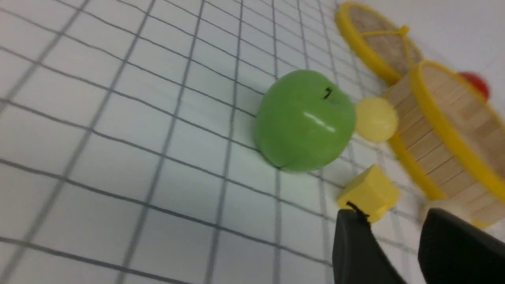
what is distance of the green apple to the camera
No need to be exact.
About 0.25m.
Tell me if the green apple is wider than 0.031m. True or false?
True.
